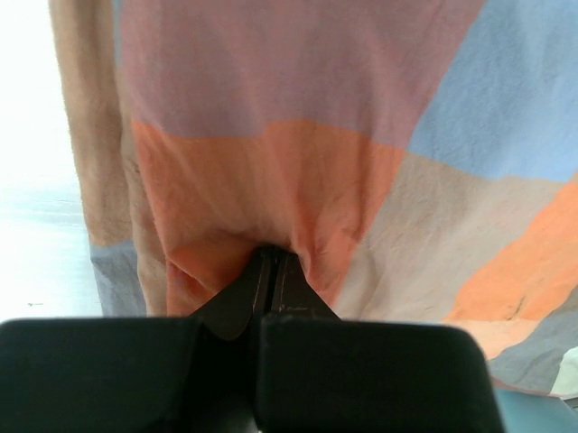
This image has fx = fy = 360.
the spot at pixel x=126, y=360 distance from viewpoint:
32 mm.
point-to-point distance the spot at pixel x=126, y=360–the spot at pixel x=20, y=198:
102 mm.
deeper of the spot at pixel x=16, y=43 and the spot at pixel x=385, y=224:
The spot at pixel x=385, y=224.
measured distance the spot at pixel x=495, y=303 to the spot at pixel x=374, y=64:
193 mm.
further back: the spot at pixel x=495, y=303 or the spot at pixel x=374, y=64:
The spot at pixel x=495, y=303.
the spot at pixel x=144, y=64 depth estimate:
86 mm.
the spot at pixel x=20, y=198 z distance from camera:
107 mm.
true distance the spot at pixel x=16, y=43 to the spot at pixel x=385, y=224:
129 mm.
